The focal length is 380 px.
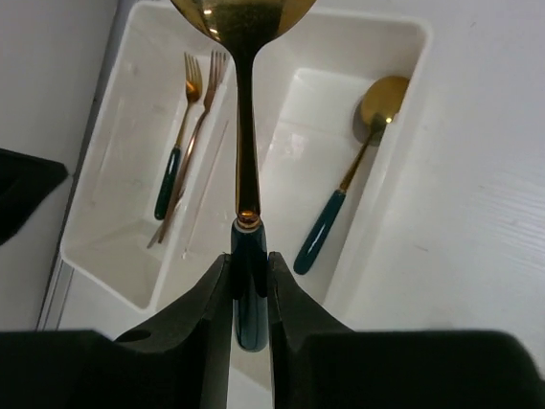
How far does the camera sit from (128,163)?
410 mm

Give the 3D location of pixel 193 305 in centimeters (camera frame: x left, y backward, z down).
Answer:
(1.9, -9.2, 2.5)

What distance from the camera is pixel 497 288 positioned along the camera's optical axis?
28.0 cm

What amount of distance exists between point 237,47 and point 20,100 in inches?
20.43

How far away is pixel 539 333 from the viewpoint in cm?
26.5

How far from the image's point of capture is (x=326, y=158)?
34.6 cm

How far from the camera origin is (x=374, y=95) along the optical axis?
30.7cm

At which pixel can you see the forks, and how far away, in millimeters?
(193, 92), 419 millimeters

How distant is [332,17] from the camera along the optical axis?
0.866 ft

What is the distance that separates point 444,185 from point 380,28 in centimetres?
13.1

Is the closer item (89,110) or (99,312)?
(99,312)

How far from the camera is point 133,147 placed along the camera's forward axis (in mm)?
408

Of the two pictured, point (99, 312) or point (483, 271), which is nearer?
point (483, 271)

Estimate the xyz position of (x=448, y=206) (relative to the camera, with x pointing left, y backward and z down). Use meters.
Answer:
(-0.139, -0.301, 0.002)

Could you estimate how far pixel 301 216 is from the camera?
35.1 cm

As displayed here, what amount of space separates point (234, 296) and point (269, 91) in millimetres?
255

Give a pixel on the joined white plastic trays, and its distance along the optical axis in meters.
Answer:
(378,23), 0.250 meters

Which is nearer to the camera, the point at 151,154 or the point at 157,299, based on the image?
the point at 157,299

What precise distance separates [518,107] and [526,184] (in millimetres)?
58
